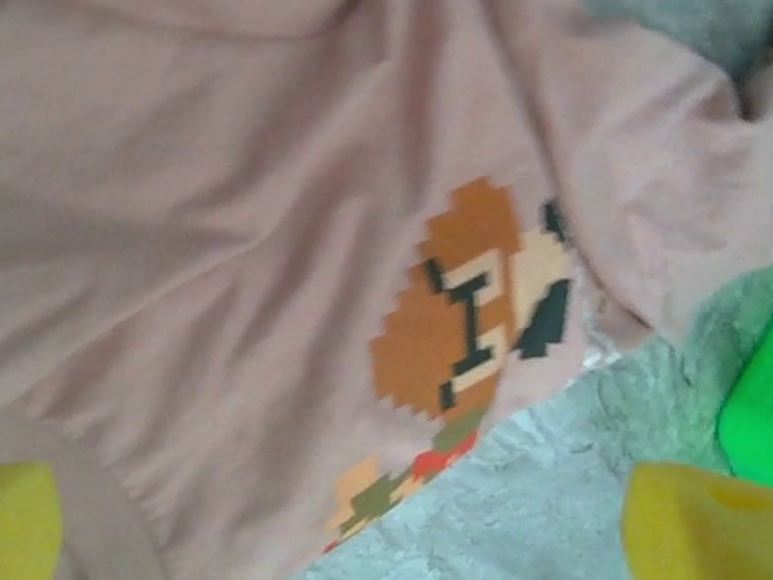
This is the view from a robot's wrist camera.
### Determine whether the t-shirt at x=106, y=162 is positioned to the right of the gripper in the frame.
No

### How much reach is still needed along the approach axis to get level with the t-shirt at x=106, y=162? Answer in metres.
0.125 m

